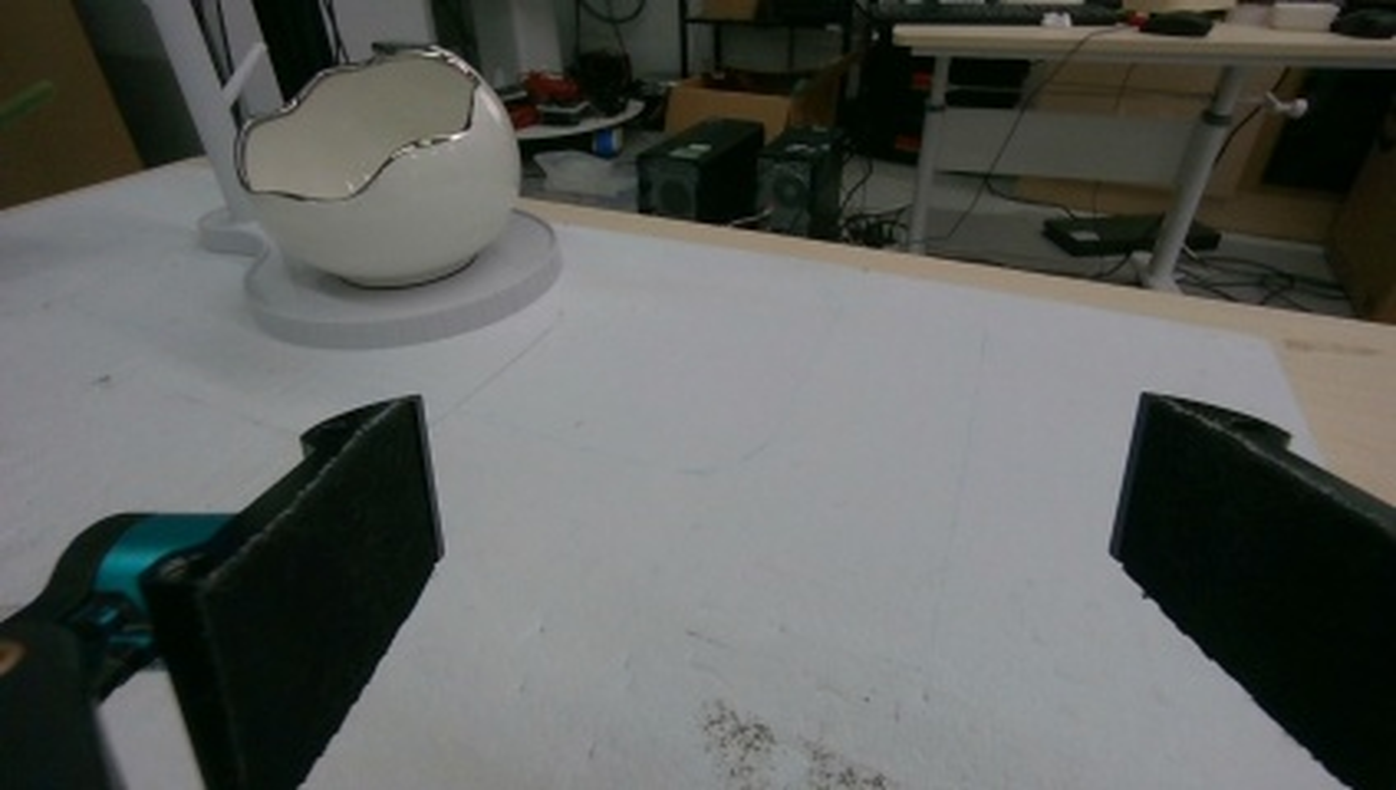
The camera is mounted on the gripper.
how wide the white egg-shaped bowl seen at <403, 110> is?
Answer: The white egg-shaped bowl seen at <403, 110>: about 13 centimeters.
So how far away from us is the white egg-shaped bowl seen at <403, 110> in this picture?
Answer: That's 39 centimeters.
